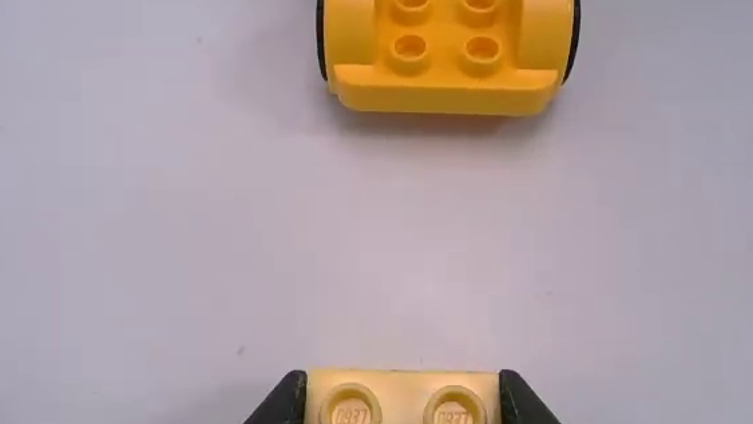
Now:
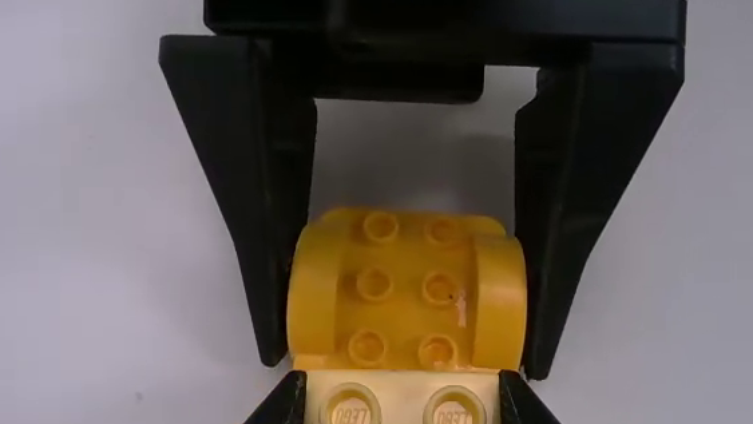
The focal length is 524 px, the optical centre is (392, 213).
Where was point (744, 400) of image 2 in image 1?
[750, 8]
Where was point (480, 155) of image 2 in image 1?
out of view
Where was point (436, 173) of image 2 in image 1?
out of view
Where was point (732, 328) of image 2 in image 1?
out of view
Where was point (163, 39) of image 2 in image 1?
moved
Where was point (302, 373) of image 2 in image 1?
on the gripper
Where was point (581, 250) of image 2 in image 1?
moved
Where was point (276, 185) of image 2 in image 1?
out of view
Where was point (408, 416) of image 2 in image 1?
moved
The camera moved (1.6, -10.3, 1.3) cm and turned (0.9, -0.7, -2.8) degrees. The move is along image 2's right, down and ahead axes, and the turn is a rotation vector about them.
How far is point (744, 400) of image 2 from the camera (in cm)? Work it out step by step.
In image 1: (750, 8)
Lens distortion: small
With the camera's turn undone = (750, 8) rotated by (-0.9, 0.7, 2.8) degrees = (767, 34)
Parallax in y = 34 - 400 = -366 px
Pixels from centre = 34 - 213 = -179 px
Depth = (focal length · move down - pixels from centre · move ahead) / parallax = (524 · (-10.3) - (-179) · 1.3) / (-366) = (-5397.2 - (-232.7)) / (-366) = -5164.5 / (-366) = 14.1 cm
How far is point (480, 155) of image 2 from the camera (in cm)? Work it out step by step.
In image 1: out of view, so can't triangulate
Depth ≈ 17.8 cm
